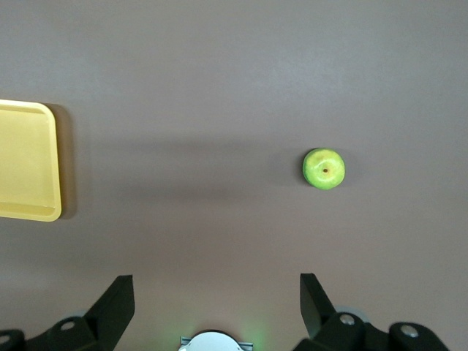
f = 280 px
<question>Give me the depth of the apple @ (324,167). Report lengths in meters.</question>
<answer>about 0.530 meters</answer>
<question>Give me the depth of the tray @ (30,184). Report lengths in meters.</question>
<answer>about 0.651 meters</answer>
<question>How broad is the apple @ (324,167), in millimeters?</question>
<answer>about 77 millimeters</answer>
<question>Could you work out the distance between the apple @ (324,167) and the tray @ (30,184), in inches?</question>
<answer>about 25.8 inches</answer>
